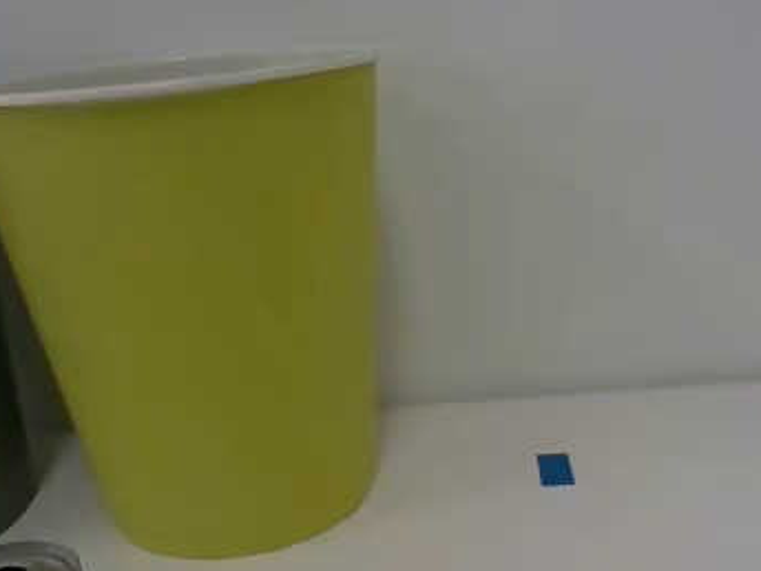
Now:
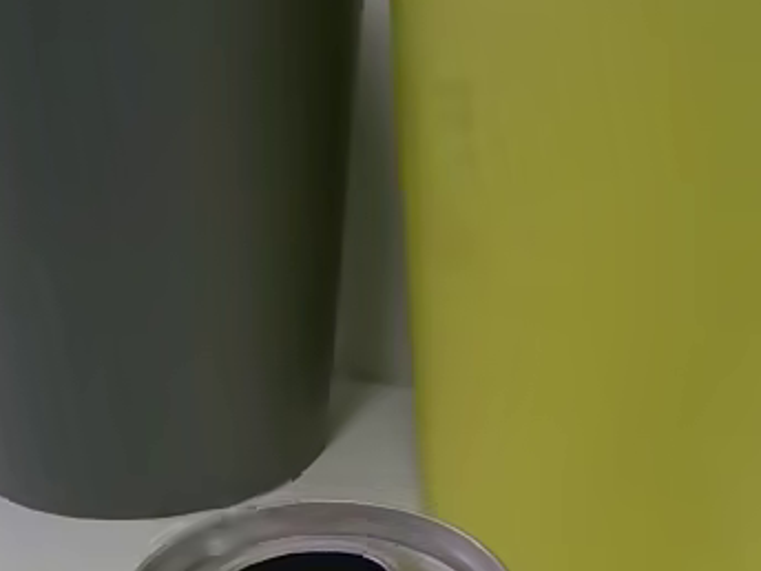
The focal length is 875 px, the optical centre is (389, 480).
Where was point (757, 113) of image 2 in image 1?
[210, 262]
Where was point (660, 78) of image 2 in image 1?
[149, 254]
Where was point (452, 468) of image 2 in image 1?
[117, 488]
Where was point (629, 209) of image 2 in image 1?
[159, 323]
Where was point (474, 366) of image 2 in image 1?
[106, 424]
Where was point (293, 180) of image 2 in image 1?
out of view
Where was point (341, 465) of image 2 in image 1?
[53, 500]
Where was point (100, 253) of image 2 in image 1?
out of view
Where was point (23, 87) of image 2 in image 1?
out of view
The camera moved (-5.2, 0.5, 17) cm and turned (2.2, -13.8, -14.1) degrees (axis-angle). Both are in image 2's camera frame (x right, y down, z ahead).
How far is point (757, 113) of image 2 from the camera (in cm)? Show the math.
In image 1: (210, 262)
Lens distortion: small
Corrected for the turn = (210, 262) rotated by (-2.2, 13.8, 14.1) degrees = (475, 289)
Disparity in x = 475 - 757 = -282 px
Pixels from centre = 475 - 389 = 86 px
Depth = (focal length · move right - pixels from centre · move ahead) / disparity = (875 · (-5.2) - 86 · 17) / (-282) = (-4550 - 1462) / (-282) = -6012 / (-282) = 21.3 cm
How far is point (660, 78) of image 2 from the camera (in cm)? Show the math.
In image 1: (149, 254)
Lens distortion: small
Corrected for the turn = (149, 254) rotated by (-2.2, 13.8, 14.1) degrees = (420, 271)
Disparity in x = 420 - 660 = -240 px
Pixels from centre = 420 - 389 = 31 px
Depth = (focal length · move right - pixels from centre · move ahead) / disparity = (875 · (-5.2) - 31 · 17) / (-240) = (-4550 - 527) / (-240) = -5077 / (-240) = 21.2 cm
